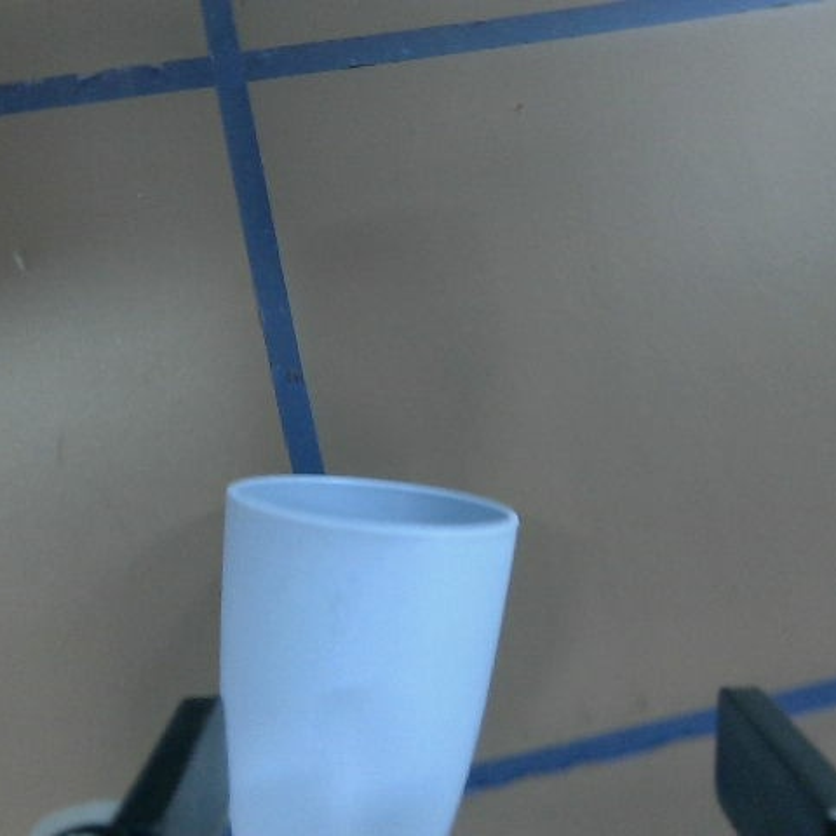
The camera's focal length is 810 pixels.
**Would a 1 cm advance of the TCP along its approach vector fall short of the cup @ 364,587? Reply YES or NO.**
YES

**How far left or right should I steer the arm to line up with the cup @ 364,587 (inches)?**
left: 0.8

